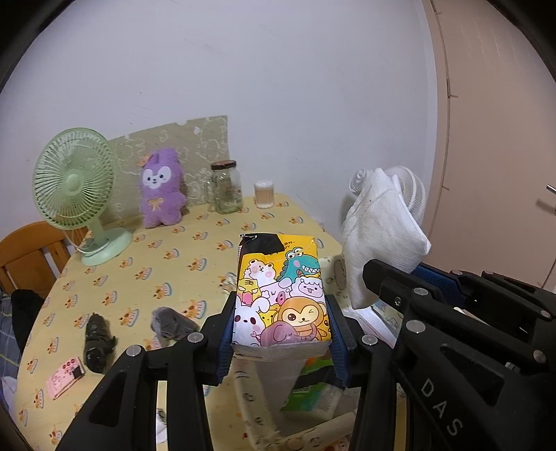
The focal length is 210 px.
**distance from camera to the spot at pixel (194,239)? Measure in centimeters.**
46.6

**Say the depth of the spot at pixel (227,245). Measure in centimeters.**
43.8

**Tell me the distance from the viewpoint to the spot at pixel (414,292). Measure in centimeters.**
7.7

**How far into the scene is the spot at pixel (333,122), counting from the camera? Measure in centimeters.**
67.1

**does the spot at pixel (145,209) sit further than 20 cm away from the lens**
Yes

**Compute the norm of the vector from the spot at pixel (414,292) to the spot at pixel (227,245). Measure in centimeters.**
39.8

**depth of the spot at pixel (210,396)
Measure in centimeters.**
17.6

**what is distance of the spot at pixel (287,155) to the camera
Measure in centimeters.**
68.3

